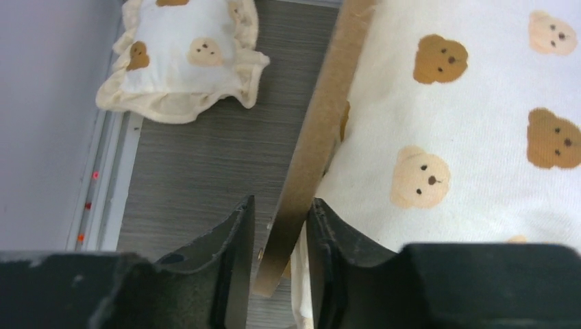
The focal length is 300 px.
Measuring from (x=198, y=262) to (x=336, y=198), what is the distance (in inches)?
5.17

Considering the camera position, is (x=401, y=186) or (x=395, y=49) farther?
(x=395, y=49)

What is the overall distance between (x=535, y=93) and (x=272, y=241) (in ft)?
0.62

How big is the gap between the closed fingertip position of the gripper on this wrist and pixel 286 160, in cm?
21.8

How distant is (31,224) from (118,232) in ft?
0.26

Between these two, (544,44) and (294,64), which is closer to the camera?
(544,44)

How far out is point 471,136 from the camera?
178 millimetres

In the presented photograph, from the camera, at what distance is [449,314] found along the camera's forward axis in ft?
0.10

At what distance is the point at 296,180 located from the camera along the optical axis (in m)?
0.11

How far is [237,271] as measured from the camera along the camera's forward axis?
0.263ft

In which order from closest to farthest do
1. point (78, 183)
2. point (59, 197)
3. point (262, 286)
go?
point (262, 286) → point (59, 197) → point (78, 183)

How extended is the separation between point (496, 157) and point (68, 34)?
0.42 m

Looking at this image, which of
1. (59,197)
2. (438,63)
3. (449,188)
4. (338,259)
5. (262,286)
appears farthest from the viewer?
(59,197)

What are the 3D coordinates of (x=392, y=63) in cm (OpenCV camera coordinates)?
(7.0, -6.9, 20.1)

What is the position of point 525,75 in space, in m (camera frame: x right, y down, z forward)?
(0.150, -0.058, 0.187)

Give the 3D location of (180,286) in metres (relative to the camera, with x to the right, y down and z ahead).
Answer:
(-0.017, 0.019, 0.045)

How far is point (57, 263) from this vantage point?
0.03 meters

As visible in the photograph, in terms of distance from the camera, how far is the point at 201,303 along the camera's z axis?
0.05 metres

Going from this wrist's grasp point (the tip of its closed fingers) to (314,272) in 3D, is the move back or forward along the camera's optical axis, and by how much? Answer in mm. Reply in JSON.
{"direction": "back", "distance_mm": 53}

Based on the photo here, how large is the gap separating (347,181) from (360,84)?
70 mm

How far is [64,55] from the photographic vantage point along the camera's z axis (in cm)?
31.8

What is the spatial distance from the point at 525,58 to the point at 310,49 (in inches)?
10.38

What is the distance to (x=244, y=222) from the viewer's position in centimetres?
10.8

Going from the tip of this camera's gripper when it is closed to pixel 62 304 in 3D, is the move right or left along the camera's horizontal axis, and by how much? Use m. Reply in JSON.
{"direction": "left", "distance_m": 0.020}

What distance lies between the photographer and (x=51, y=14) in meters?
0.29

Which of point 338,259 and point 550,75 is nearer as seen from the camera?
point 338,259

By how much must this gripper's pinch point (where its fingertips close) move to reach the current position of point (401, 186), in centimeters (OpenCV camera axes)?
(6.9, -0.6, 2.7)
